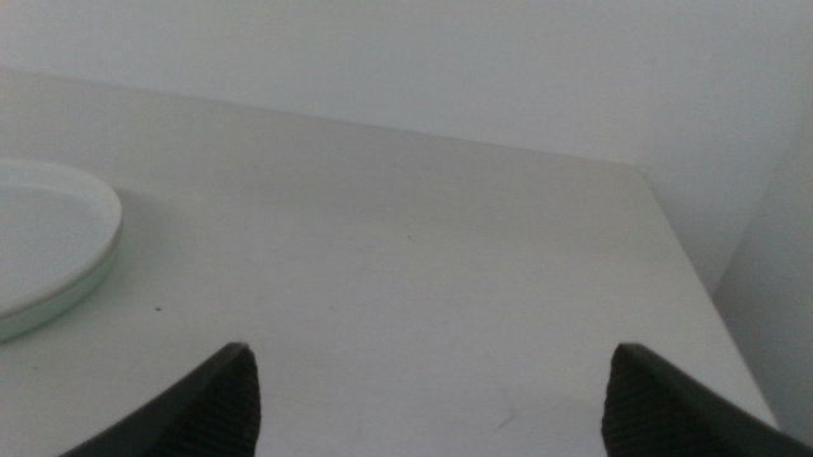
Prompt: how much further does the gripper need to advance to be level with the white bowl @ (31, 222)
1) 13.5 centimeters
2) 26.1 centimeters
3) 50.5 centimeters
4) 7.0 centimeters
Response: 2)

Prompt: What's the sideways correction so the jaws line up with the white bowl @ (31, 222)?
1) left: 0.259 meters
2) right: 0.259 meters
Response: 1)

